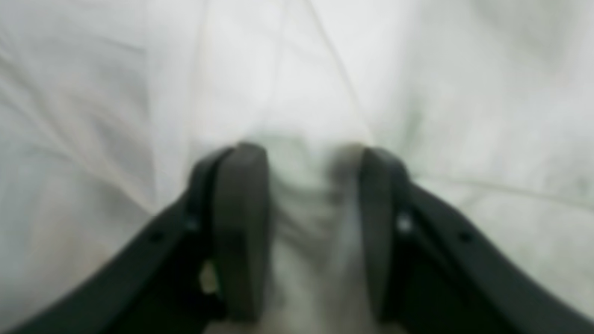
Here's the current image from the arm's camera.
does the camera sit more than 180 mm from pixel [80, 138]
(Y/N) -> N.
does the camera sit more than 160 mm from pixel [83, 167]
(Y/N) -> N.
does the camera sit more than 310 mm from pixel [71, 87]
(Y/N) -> N.
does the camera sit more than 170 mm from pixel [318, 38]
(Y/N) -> N.
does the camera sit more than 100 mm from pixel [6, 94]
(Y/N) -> Y.
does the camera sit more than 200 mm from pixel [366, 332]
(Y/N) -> N.
